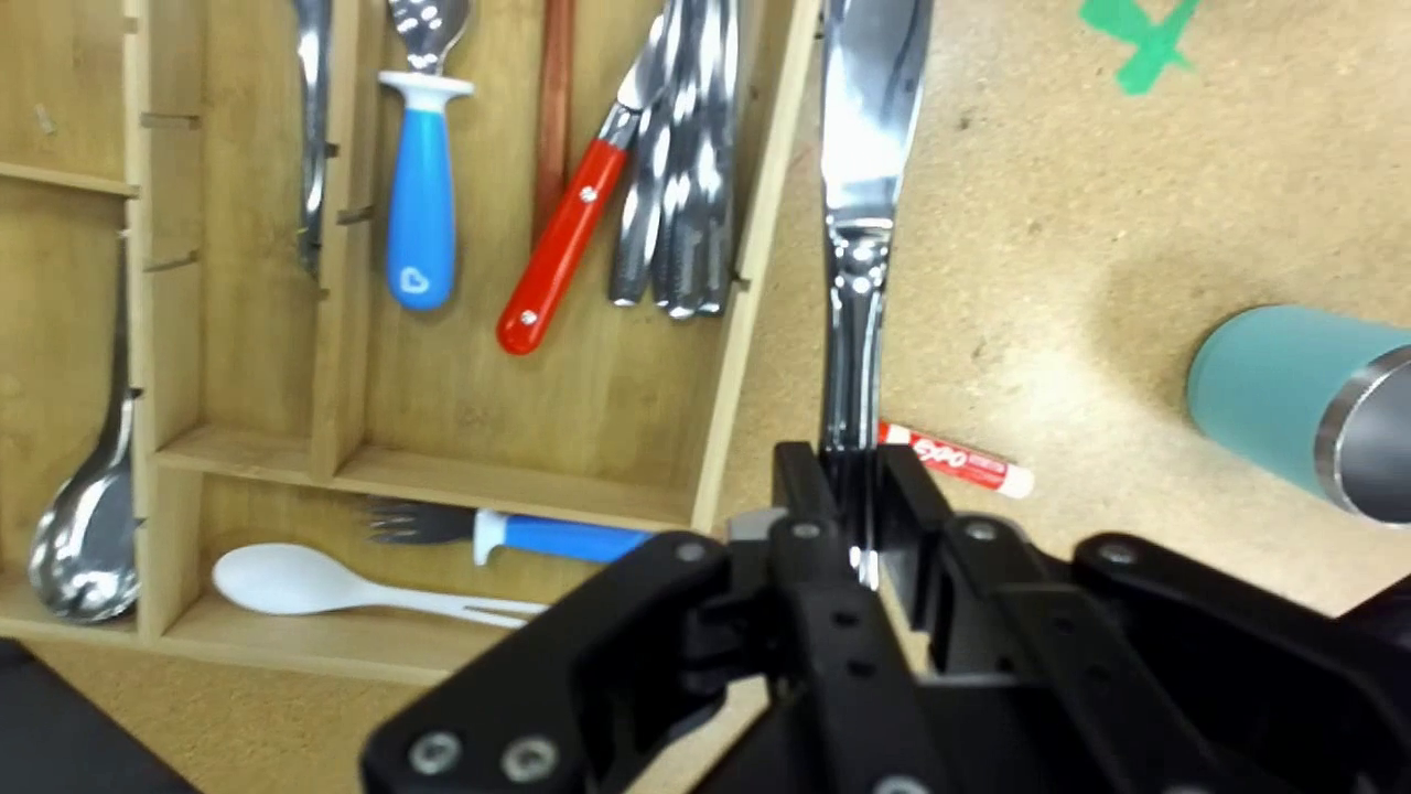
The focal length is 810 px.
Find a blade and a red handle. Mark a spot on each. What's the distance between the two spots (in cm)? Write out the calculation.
Blade: pixel (869, 81), depth ≈ 14.8 cm
Red handle: pixel (566, 238), depth ≈ 29.9 cm
Gap across the image ≈ 8.2 cm
Depth gap = 29.9 − 14.8 = 15.1 cm
Straight-line distance = √(gap across the image² + depth gap²) = √(8.2² + 15.1²) = 17.2 cm
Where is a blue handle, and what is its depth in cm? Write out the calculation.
Location: (423, 205)
Edges: (419, 310), (425, 112)
Apparent span = √((425 − 419)² + (310 − 112)²) = 198 px
Real span ≈ 7.1 cm
Depth = focal length × real span ÷ apparent span = 810 × 7.1 ÷ 198 = 29.0 cm
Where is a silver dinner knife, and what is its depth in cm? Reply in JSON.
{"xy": [874, 128], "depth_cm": 15.1}
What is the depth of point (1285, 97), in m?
0.43
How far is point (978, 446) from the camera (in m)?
0.48
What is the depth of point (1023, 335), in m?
0.46
